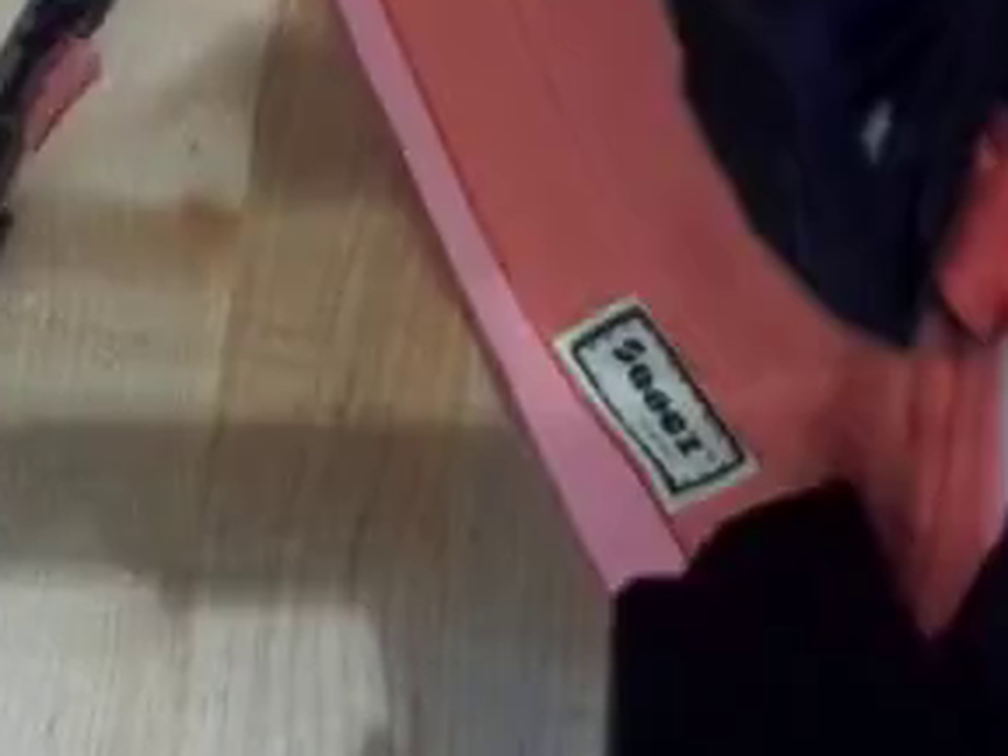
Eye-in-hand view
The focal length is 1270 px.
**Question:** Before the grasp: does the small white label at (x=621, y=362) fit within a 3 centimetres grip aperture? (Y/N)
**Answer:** Y.

